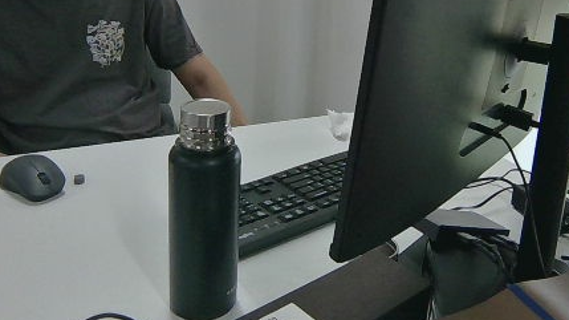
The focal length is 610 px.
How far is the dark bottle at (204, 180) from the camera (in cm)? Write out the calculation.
Physical size ≈ 23.1 cm
Edge pixels: (204, 98), (204, 319)
Size in the image = 319 - 98 = 221 px
Distance = focal length * physical size / size in the image = 610 * 23.1 / 221 = 63.8 cm
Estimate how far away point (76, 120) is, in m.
1.252
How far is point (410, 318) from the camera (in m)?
0.601
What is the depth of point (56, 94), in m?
1.249
